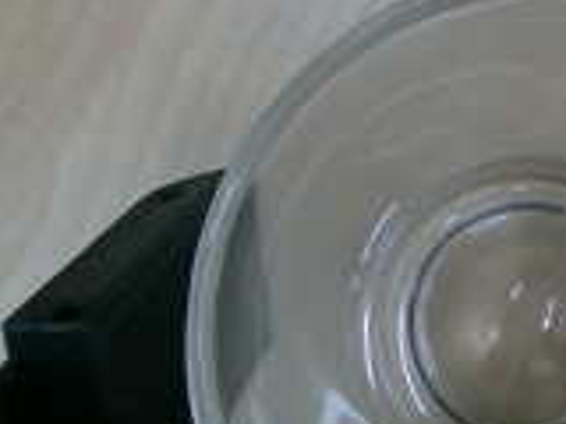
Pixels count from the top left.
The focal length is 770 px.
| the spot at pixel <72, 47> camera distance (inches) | 7.9 |
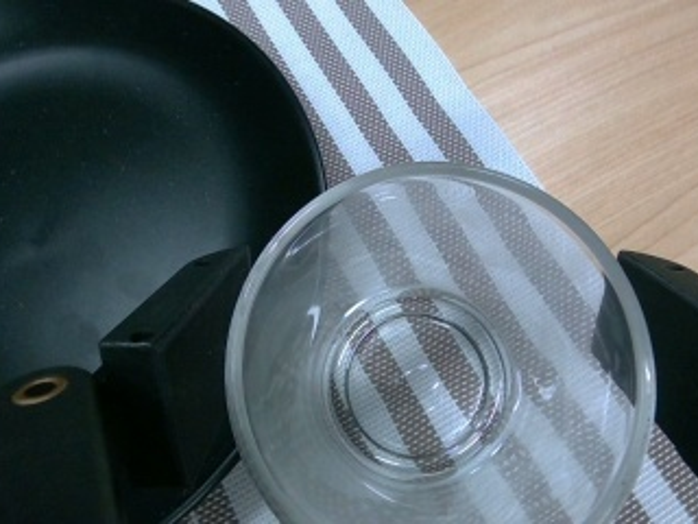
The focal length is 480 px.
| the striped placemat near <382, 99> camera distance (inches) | 7.7 |
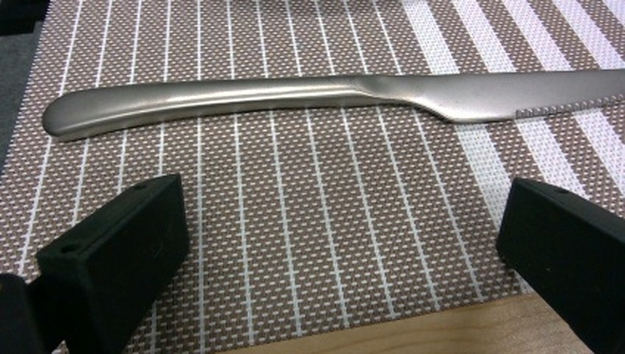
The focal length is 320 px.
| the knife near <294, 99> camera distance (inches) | 4.4 |
